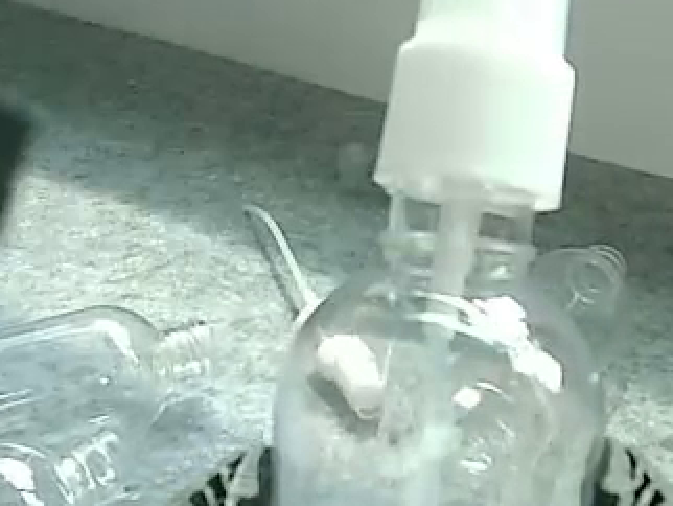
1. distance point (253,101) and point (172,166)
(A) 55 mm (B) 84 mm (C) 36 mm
B
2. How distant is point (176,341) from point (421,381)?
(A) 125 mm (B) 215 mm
B
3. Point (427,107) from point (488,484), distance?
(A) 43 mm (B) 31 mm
A
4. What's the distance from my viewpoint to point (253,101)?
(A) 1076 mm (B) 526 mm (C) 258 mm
B
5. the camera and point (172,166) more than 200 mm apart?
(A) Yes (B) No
A
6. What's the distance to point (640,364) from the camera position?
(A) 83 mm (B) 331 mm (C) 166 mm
B
